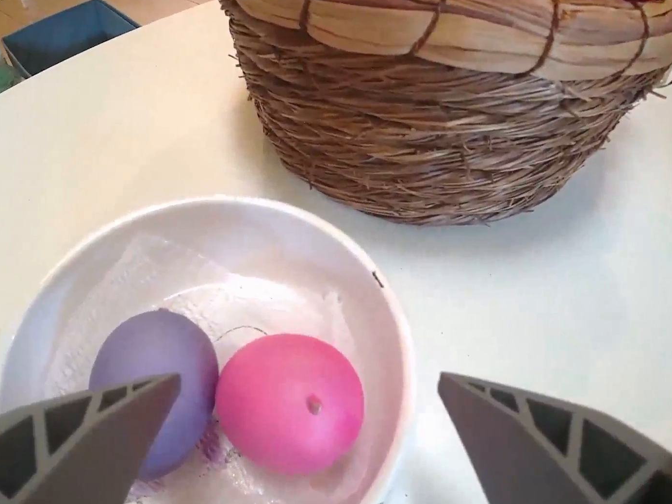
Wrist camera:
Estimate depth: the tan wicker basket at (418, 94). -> About 17 centimeters.
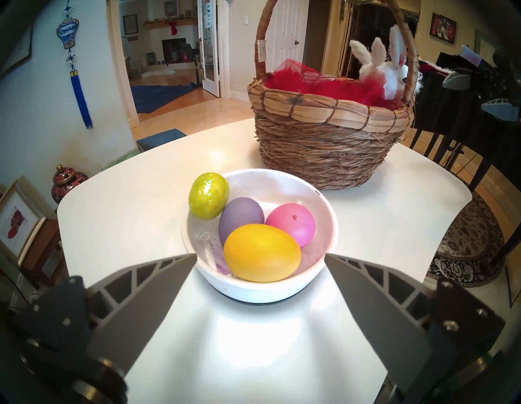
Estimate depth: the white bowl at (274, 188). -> About 23 centimeters.
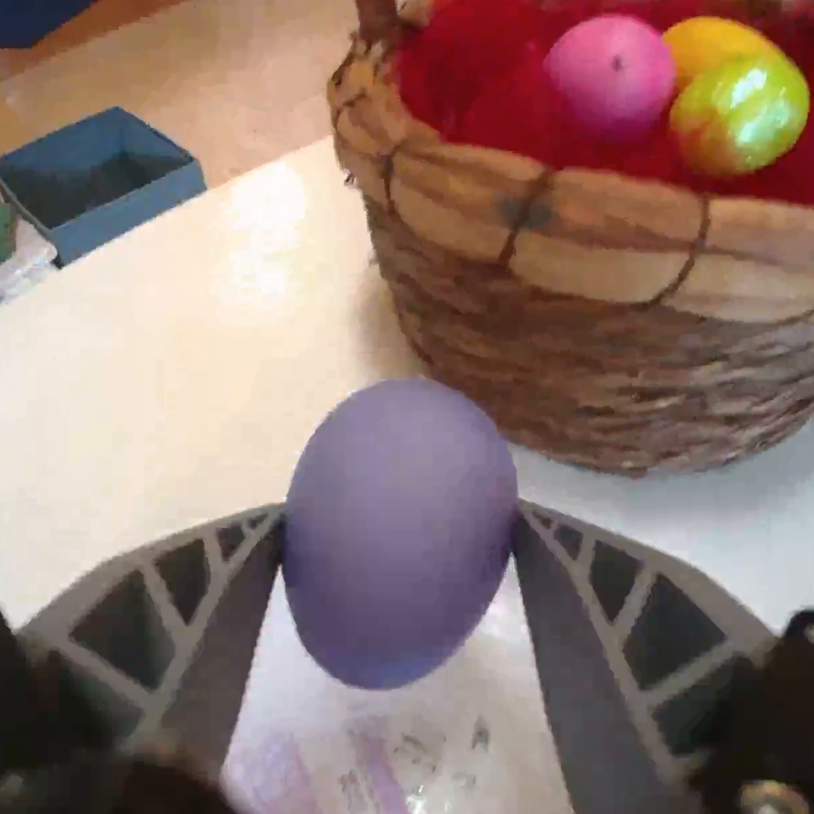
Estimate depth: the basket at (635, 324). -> About 17 centimeters.
